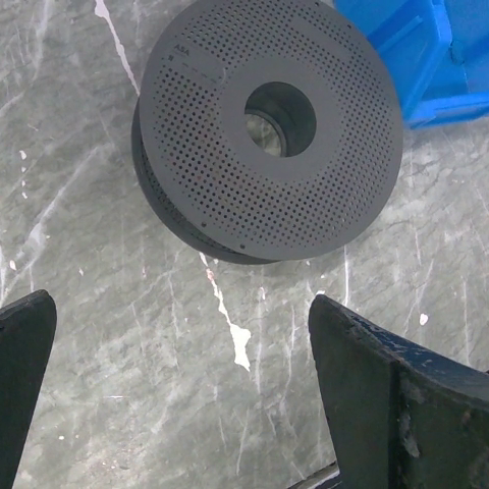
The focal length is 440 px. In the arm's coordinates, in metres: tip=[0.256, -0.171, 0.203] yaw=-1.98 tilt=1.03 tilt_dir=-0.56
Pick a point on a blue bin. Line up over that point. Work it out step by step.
Blue bin: pixel (477, 61)
Going straight down, the gripper lands at: (127, 300)
Error right in the image ≈ 0.320 m
Error up in the image ≈ 0.230 m
Image right, in the arm's axes = (cos(yaw), sin(yaw)) = (cos(-1.98), sin(-1.98)) = (-0.398, -0.917)
Image up, in the arm's axes = (-sin(yaw), cos(yaw)) = (0.917, -0.398)
Move = error right × image right + error up × image up = 0.320 × (-0.398, -0.917) + 0.230 × (0.917, -0.398) = (0.084, -0.385) m
Goal = tip + move = (0.256, -0.171) + (0.084, -0.385) = (0.340, -0.556) m
Distance to move = √(0.084² + (-0.385)²) = 0.394 m
Lined up before the move (within 0.02 m)? 0.394 ≥ 0.02, so no
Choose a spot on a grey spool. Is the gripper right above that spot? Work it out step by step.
Grey spool: pixel (273, 60)
Going straight down, the gripper lands at: (127, 300)
Error right in the image ≈ 0.091 m
Error up in the image ≈ 0.170 m
Image right, in the arm's axes = (cos(yaw), sin(yaw)) = (cos(-1.98), sin(-1.98)) = (-0.398, -0.917)
Image up, in the arm's axes = (-sin(yaw), cos(yaw)) = (0.917, -0.398)
Move = error right × image right + error up × image up = 0.091 × (-0.398, -0.917) + 0.170 × (0.917, -0.398) = (0.120, -0.151) m
Goal = tip + move = (0.256, -0.171) + (0.120, -0.151) = (0.376, -0.322) m
Distance to move = √(0.120² + (-0.151)²) = 0.193 m
Lined up (within 0.02 m)? 0.193 ≥ 0.02, so no
